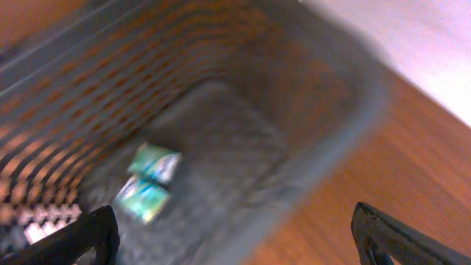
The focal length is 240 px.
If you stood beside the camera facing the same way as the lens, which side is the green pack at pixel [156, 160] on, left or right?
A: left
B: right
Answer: A
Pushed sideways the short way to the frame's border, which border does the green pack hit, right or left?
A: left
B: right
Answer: A
